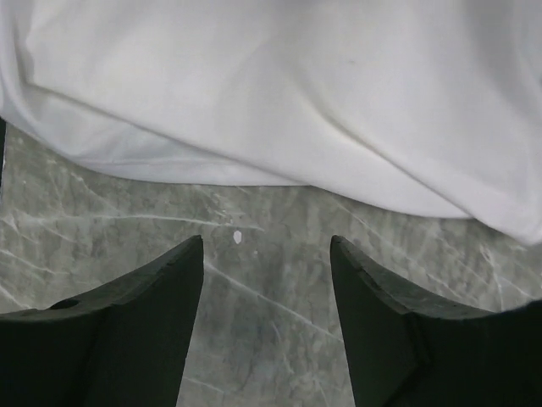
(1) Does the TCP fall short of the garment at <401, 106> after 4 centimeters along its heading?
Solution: yes
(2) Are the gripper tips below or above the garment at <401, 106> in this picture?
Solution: The gripper tips appear below the garment at <401, 106> in the picture.
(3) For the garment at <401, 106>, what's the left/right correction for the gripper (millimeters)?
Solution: From here, 79 millimeters right.
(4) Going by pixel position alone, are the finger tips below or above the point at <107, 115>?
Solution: In the picture, the finger tips are below the point at <107, 115>.
